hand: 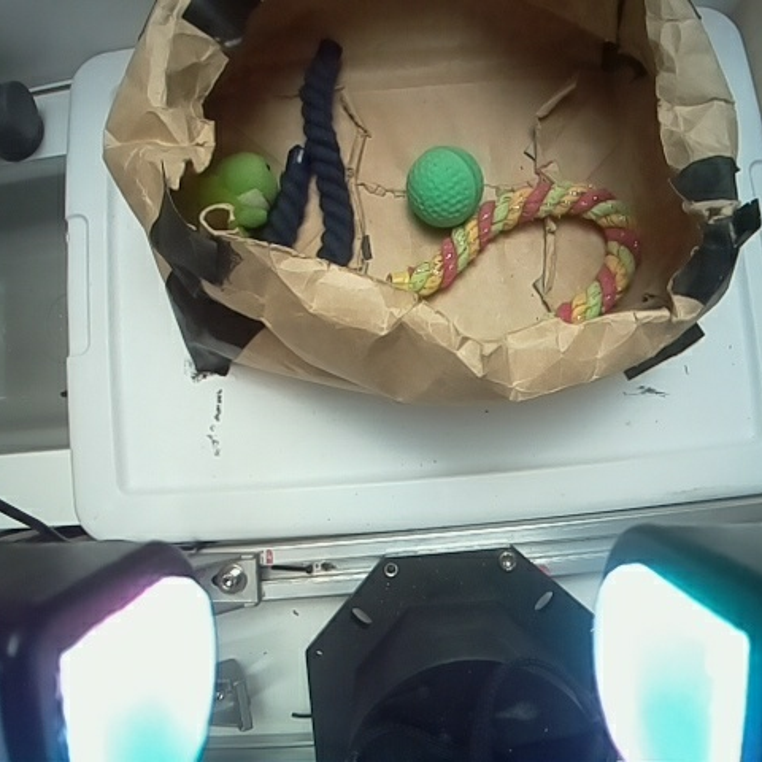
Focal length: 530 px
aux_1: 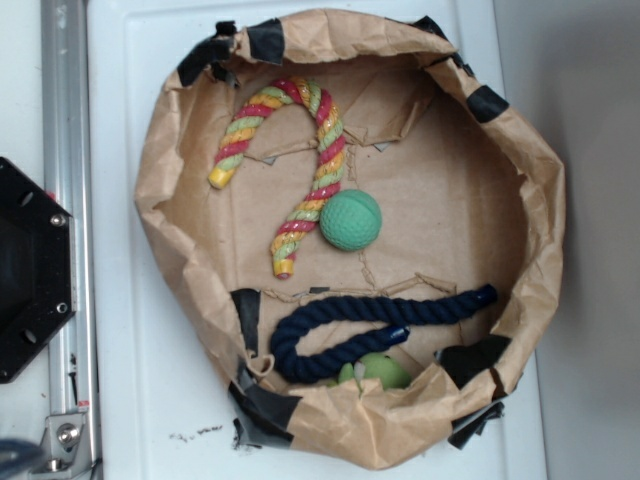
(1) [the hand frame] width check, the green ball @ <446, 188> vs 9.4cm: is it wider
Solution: Nope.
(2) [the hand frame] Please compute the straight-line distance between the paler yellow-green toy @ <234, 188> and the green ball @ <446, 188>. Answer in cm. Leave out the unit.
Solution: 11.0
